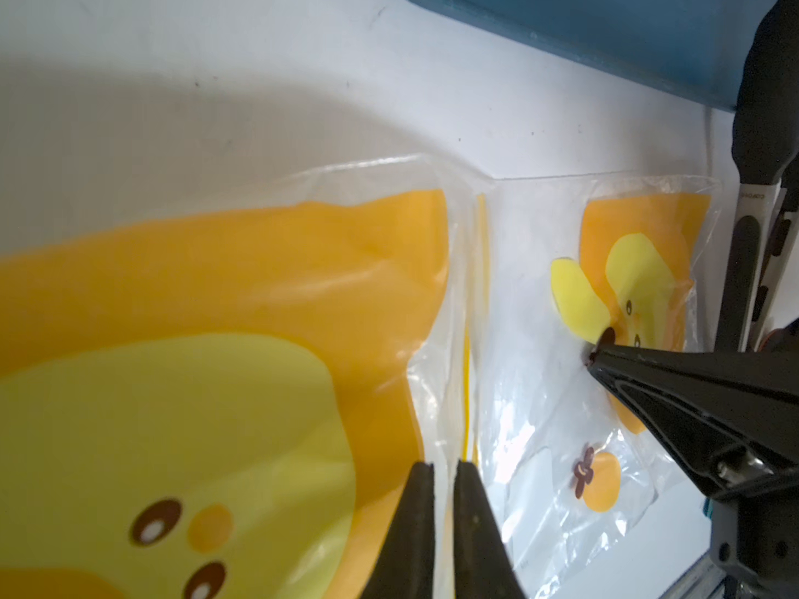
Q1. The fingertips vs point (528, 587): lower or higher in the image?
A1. higher

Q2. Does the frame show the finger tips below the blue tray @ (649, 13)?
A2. yes

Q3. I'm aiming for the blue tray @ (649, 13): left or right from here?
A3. right

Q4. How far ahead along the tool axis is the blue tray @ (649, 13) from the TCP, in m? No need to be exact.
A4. 0.13 metres

